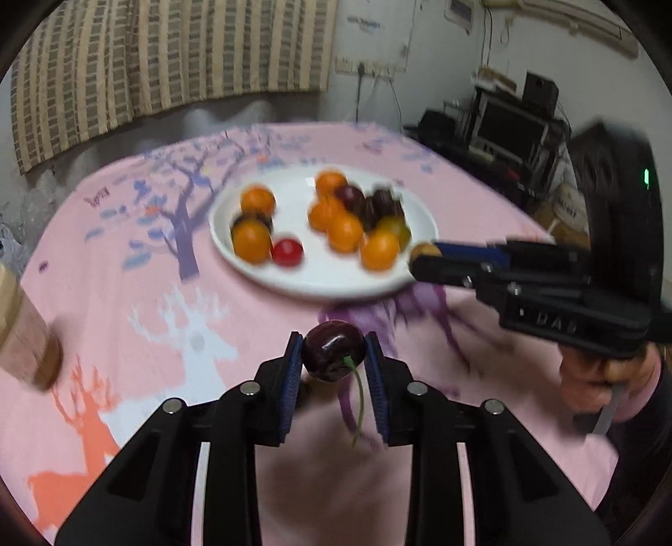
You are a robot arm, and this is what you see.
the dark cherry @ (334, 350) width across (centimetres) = 3
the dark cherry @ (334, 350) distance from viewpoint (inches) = 4
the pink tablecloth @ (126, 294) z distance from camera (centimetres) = 20
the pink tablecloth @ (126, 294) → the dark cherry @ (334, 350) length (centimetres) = 24
